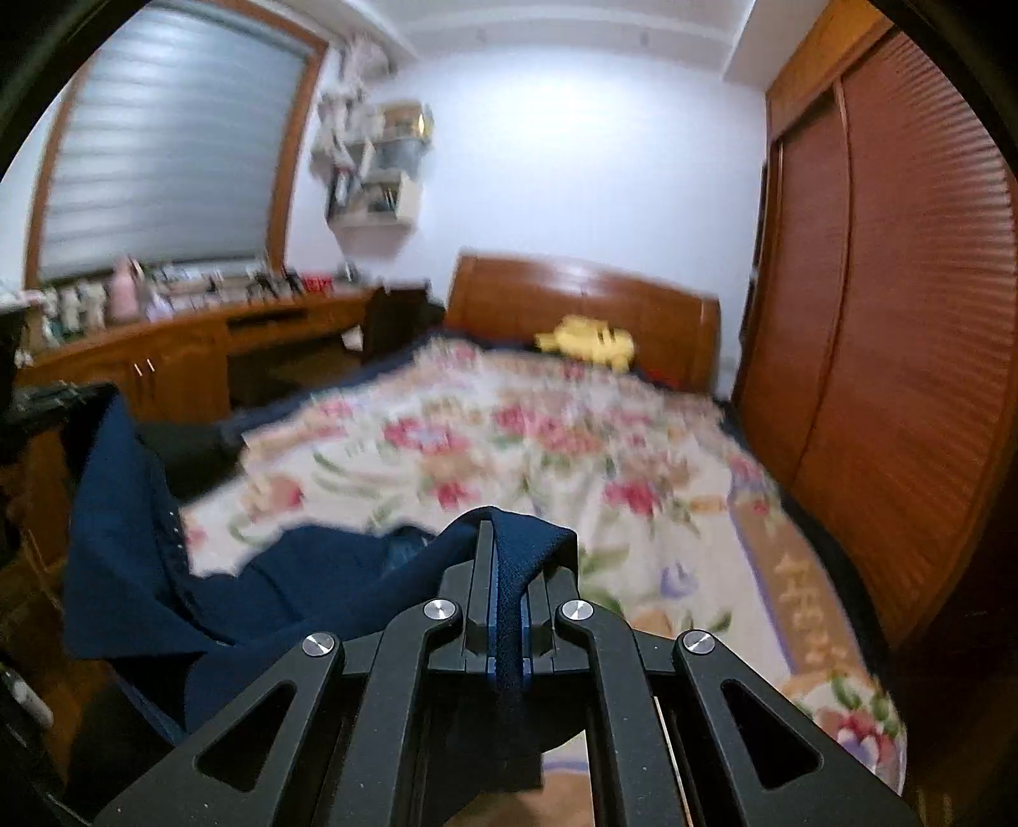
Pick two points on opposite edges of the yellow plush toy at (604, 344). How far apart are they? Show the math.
True span ≈ 39.4 cm
Edges: (554, 331), (633, 352)
Span in the image = √((633 − 554)² + (352 − 331)²) = 82 px
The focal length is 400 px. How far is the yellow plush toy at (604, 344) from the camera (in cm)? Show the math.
Distance = focal length × true span ÷ span in the image = 400 × 39.4 ÷ 82 = 192.2 cm
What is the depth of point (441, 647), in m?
0.07
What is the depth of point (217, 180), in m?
1.35
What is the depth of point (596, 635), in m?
0.07
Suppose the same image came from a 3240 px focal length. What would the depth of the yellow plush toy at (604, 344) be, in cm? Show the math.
Distance = focal length × true span ÷ span in the image = 3240 × 39.4 ÷ 82 = 1556.8 cm
